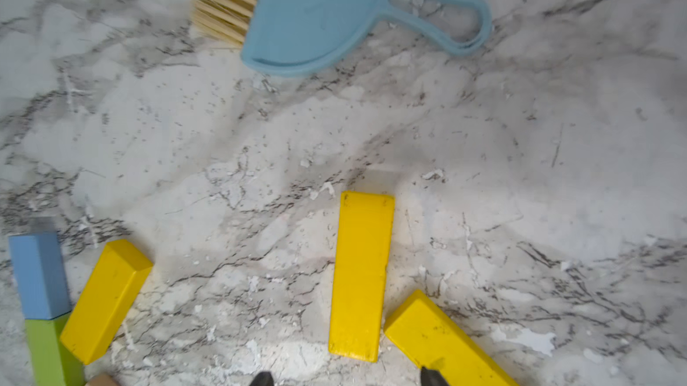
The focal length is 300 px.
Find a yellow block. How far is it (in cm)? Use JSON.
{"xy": [420, 329], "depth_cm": 16.5}
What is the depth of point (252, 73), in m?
0.178
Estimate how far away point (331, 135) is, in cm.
17.4
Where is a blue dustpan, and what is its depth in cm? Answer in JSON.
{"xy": [324, 2], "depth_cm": 15.9}
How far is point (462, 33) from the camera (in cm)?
15.2
